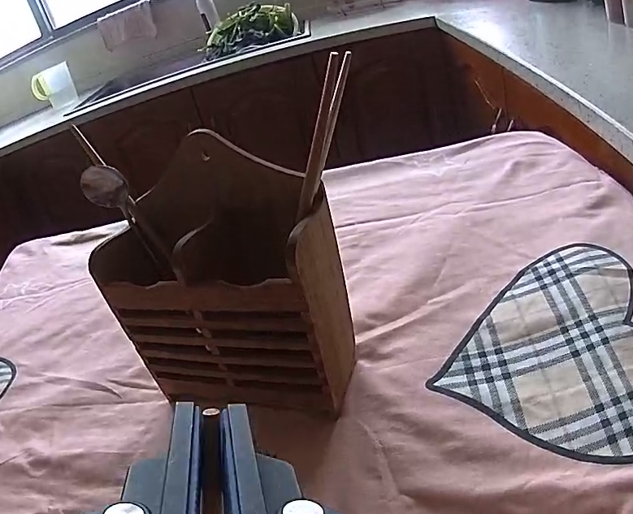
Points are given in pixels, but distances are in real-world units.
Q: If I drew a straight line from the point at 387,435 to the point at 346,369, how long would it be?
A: ~0.061 metres
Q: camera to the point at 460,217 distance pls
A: ~0.485 metres
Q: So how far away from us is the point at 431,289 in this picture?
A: ~0.410 metres
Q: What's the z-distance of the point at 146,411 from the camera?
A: ~0.362 metres
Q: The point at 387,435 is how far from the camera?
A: ~0.303 metres
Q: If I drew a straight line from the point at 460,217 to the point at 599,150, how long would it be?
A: ~0.237 metres
